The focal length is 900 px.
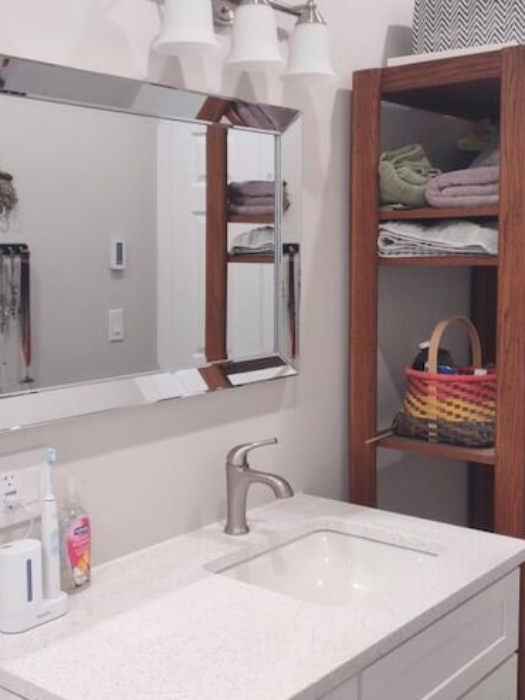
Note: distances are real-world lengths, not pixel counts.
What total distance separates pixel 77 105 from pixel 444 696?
1186 millimetres

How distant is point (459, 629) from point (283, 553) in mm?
388

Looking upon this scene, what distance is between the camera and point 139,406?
1678mm

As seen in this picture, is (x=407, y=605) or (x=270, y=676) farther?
(x=407, y=605)

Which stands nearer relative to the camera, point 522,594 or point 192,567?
point 192,567

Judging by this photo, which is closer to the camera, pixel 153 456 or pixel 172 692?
pixel 172 692

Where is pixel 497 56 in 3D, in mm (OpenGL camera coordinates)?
(503, 632, -1964)

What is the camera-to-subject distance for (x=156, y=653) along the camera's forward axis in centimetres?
126

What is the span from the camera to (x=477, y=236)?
6.65ft

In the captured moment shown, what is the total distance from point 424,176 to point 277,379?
0.60 m

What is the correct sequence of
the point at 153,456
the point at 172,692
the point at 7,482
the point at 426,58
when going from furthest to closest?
the point at 426,58, the point at 153,456, the point at 7,482, the point at 172,692

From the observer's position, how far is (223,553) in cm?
171

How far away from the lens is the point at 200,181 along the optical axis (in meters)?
1.78

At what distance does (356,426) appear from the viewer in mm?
2208

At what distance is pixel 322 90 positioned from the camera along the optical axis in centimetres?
211

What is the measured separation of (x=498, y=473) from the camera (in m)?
2.01

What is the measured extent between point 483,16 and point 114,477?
52.6 inches

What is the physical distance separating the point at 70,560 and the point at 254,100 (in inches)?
40.2

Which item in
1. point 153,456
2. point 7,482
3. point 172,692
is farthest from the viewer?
point 153,456

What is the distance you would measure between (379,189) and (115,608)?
1202mm

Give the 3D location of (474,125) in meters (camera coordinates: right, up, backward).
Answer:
(0.61, 0.65, -2.63)

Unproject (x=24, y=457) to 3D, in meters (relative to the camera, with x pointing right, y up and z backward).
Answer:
(-0.39, -0.18, -1.46)

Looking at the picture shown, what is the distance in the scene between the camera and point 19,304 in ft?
4.68
